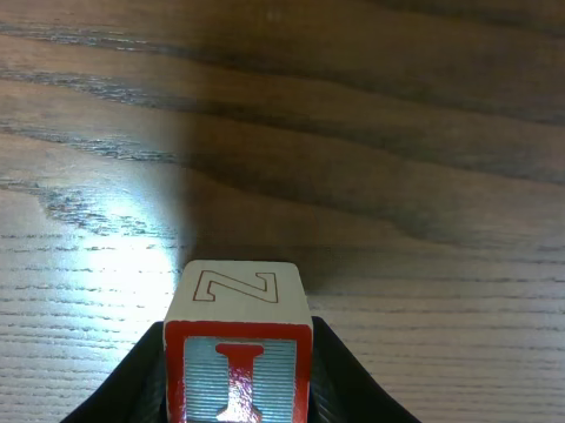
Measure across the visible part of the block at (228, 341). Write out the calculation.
Physical size ~ 2.9 cm
Edge pixels: (164, 341), (311, 341)
Apparent size = 311 - 164 = 147 px
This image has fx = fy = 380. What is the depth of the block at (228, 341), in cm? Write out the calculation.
Depth = focal length * physical size / apparent size = 380 * 2.9 / 147 = 7.5 cm
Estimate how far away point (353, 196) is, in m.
0.098
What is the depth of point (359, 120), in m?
0.091
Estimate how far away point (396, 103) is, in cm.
9.0
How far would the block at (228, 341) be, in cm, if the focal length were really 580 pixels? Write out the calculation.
Depth = focal length * physical size / apparent size = 580 * 2.9 / 147 = 11.4 cm
